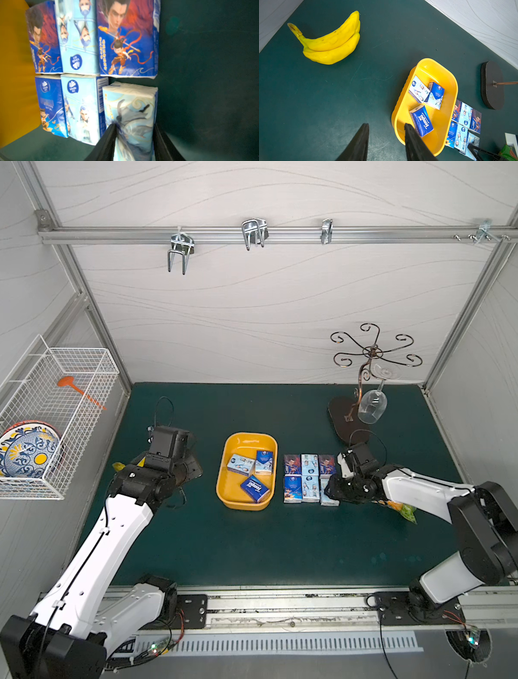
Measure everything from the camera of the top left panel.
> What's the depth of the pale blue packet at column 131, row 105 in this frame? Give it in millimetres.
79
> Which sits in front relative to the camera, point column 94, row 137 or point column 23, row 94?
point column 94, row 137
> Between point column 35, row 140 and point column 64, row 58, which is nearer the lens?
point column 64, row 58
